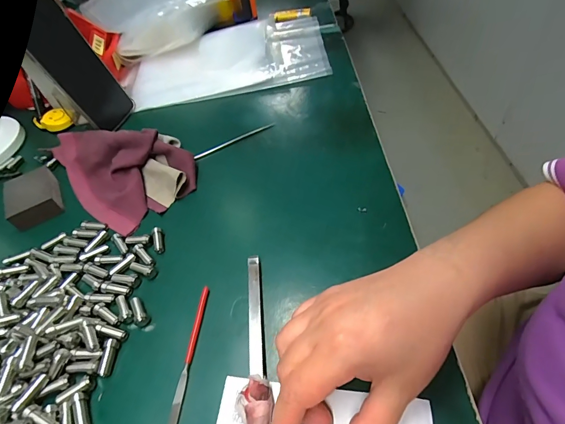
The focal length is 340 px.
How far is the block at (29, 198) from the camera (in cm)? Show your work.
Edge pixels: (4, 212), (60, 187)
Real size ≈ 7.0 cm
Apparent size = sqrt((60 - 4)^2 + (212 - 187)^2) = 61 px
Distance from the camera = focal length * real size / apparent size = 340 * 7.0 / 61 = 39.0 cm
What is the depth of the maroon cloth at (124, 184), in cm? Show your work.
Edge pixels: (53, 155), (193, 155)
Real size ≈ 16.8 cm
Apparent size = 193 - 53 = 140 px
Distance from the camera = focal length * real size / apparent size = 340 * 16.8 / 140 = 40.8 cm
